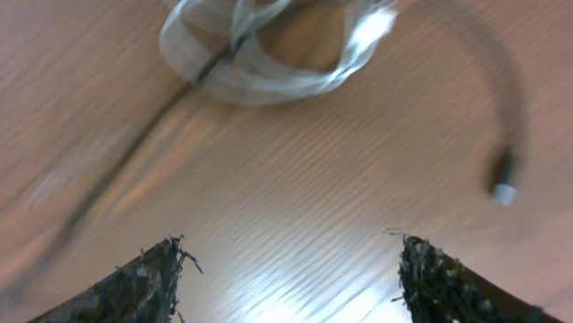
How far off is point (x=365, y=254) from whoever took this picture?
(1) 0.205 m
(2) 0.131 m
(1)
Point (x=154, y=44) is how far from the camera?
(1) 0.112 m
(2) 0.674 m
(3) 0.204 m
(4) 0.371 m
(3)
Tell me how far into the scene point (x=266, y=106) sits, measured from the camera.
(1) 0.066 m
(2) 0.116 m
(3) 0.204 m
(3)
